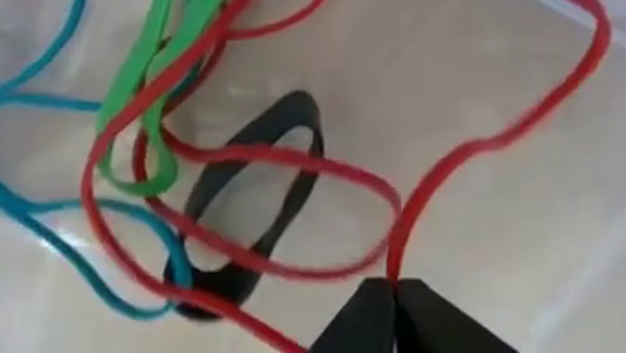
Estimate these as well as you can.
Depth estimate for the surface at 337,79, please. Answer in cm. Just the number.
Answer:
14.6
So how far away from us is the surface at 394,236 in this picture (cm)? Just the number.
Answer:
15.8
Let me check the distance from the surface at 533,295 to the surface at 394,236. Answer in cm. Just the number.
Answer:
4.5
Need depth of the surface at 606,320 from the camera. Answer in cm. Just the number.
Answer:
16.8
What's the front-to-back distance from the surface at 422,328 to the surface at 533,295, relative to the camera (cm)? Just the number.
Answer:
8.5
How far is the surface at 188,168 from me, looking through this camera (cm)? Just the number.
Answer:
15.6
